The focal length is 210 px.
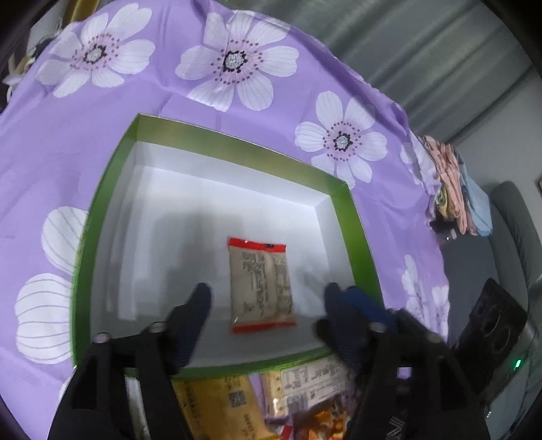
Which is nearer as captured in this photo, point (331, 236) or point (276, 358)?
point (276, 358)

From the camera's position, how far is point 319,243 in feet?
0.922

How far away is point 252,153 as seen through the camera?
0.203 metres

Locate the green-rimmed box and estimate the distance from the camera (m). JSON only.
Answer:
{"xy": [234, 144], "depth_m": 0.189}

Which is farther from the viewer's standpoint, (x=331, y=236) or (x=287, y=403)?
(x=331, y=236)

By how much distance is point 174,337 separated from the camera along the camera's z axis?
0.067 meters

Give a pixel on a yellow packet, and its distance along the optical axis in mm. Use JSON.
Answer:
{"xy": [217, 403], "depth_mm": 107}

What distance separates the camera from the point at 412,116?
31.19 inches

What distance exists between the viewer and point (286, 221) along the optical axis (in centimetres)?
26.7

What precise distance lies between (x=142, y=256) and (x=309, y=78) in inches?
16.13

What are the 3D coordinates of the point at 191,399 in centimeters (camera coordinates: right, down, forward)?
(-5.3, 11.5, 10.1)

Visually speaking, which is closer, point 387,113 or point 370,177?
point 387,113

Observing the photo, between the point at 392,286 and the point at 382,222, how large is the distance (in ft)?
0.491

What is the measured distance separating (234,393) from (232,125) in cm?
36.0

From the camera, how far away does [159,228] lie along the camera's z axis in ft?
0.575

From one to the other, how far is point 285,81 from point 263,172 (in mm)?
240

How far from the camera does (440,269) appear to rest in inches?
21.86

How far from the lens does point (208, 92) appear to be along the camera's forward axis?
0.314m

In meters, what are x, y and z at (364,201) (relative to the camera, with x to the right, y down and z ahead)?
(0.207, -0.064, 0.414)
